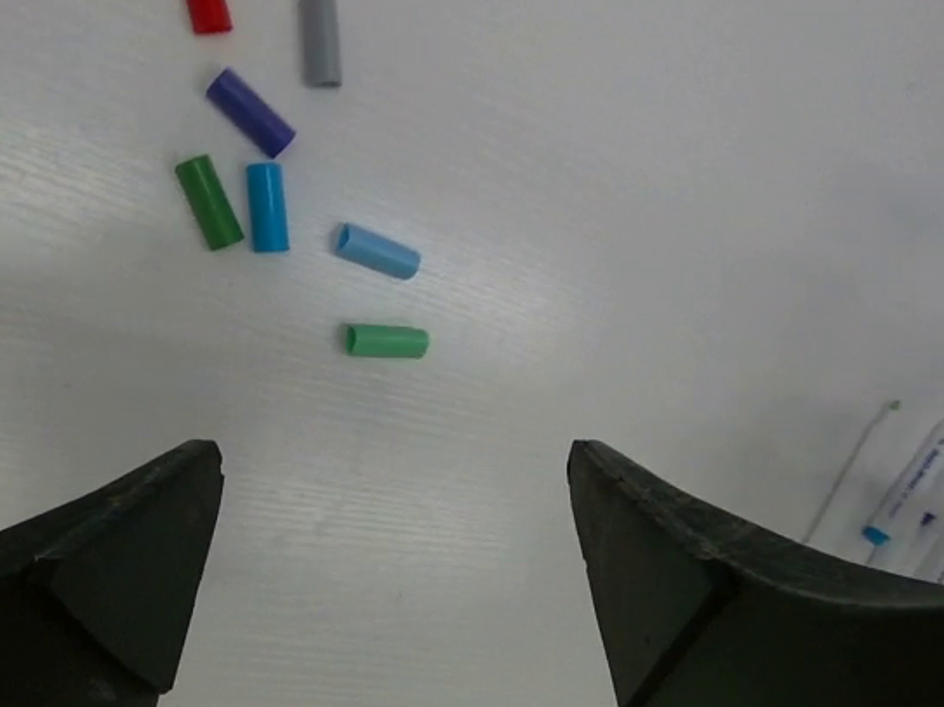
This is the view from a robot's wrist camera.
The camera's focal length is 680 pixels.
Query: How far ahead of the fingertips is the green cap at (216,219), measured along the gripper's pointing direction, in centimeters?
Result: 10.1 cm.
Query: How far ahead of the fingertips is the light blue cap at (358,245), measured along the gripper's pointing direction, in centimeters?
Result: 11.1 cm.
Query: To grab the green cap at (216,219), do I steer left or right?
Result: Left, as far as I can tell.
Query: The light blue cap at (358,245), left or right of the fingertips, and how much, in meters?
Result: For the light blue cap at (358,245): 0.016 m to the left.
